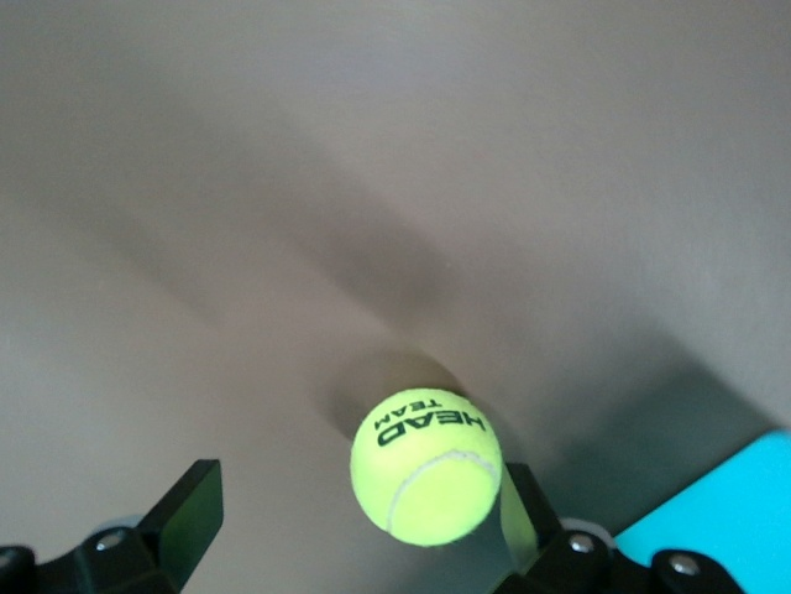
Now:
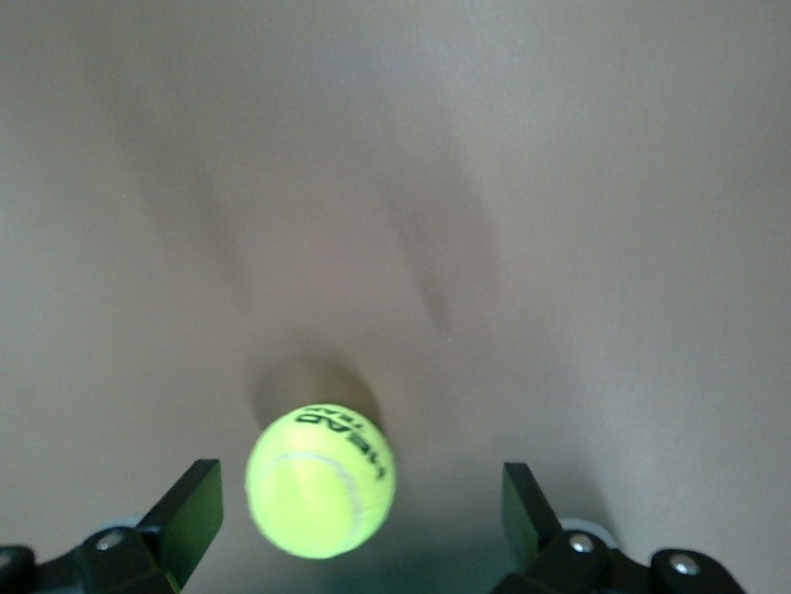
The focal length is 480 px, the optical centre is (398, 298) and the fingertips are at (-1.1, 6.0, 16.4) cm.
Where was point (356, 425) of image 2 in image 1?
[431, 405]
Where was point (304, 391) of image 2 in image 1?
[373, 388]
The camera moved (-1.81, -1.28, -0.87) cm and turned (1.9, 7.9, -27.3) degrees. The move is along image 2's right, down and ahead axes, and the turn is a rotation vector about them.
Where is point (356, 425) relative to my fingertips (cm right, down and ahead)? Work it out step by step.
Match in image 1: (431, 405)
Lens distortion: small
With the camera's turn undone = (431, 405) rotated by (-1.9, -7.9, 27.3) degrees = (310, 410)
Parallax in x = 310 - 356 = -46 px
Pixels from centre = 310 - 398 = -88 px
Depth = (focal length * move right - pixels from centre * move ahead) / parallax = (480 * (-1.81) - (-88) * (-0.87)) / (-46) = (-868.8 - 76.56) / (-46) = -945.36 / (-46) = 20.6 cm
Right of the camera = (x - centre x) * depth / focal length = (356 - 398) * 20.6 / 480 = -1.8 cm
Down from the camera = (y - centre y) * depth / focal length = (425 - 298) * 20.6 / 480 = 5.5 cm
From the fingertips = (right, down, depth) - fingertips = (-1.8, 5.5, 20.6) - (-1.1, 6.0, 16.4) = (-0.7, -0.5, 4.2) cm
If I closed now, would that point be between the fingertips? no
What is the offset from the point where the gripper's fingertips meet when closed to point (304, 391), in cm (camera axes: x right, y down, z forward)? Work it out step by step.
Match in image 1: (373, 388)
Lens distortion: small
With the camera's turn undone = (373, 388) rotated by (-1.9, -7.9, 27.3) degrees = (264, 368)
Parallax in x = 264 - 304 = -40 px
Pixels from centre = 264 - 398 = -134 px
Depth = (focal length * move right - pixels from centre * move ahead) / parallax = (480 * (-1.81) - (-134) * (-0.87)) / (-40) = (-868.8 - 116.58) / (-40) = -985.38 / (-40) = 24.6 cm
Right of the camera = (x - centre x) * depth / focal length = (304 - 398) * 24.6 / 480 = -4.8 cm
Down from the camera = (y - centre y) * depth / focal length = (391 - 298) * 24.6 / 480 = 4.8 cm
From the fingertips = (right, down, depth) - fingertips = (-4.8, 4.8, 24.6) - (-1.1, 6.0, 16.4) = (-3.7, -1.2, 8.2) cm
If I closed now, would that point be between the fingertips? no
